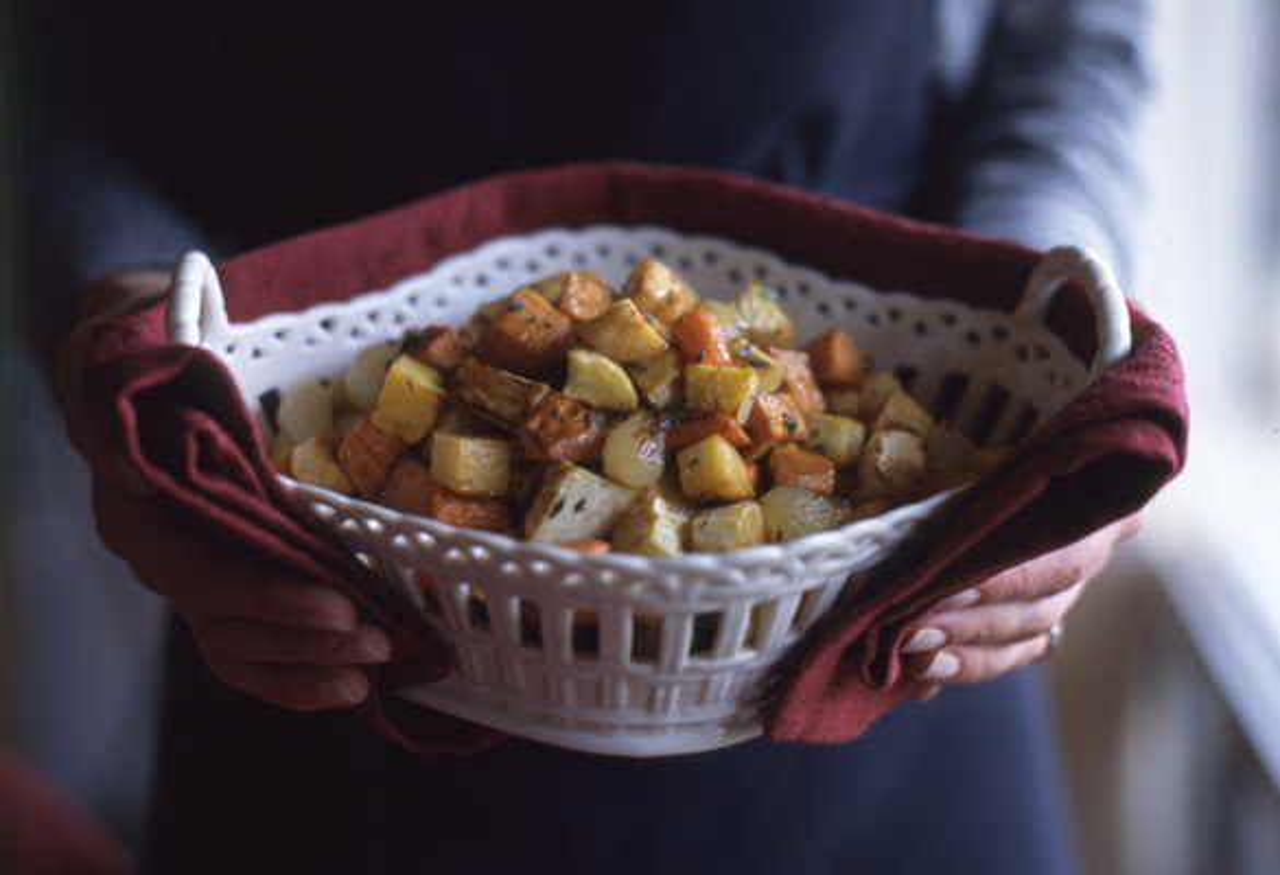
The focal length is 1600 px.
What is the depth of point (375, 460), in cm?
54.2
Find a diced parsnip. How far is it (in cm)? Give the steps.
Location: (574, 506)
Opposite edges: (526, 517), (633, 493)
Span in pixels = sqrt((633 - 526)^2 + (517 - 493)^2) = 110 px
True span ≈ 3.5 cm
Distance = focal length * true span / span in pixels = 1600 * 3.5 / 110 = 50.9 cm
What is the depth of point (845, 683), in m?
0.520
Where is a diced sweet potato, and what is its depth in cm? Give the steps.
Location: (526, 335)
Opposite edges: (473, 351), (572, 322)
Span in pixels = sqrt((572 - 473)^2 + (351 - 322)^2) = 103 px
True span ≈ 3.5 cm
Distance = focal length * true span / span in pixels = 1600 * 3.5 / 103 = 54.4 cm
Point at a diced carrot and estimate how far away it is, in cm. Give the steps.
Location: (707, 429)
Opposite edges: (668, 434), (742, 429)
Span in pixels = sqrt((742 - 668)^2 + (434 - 429)^2) = 74 px
True span ≈ 2.4 cm
Distance = focal length * true span / span in pixels = 1600 * 2.4 / 74 = 51.9 cm
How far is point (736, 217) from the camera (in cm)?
66.1
